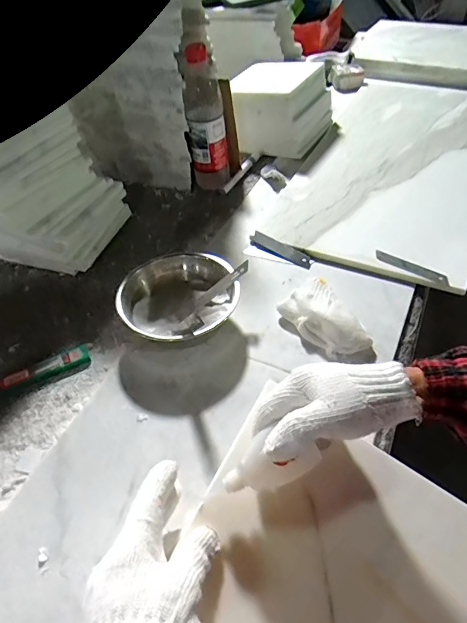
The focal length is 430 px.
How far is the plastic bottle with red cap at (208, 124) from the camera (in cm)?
72.5
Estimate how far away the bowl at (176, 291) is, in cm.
54.2
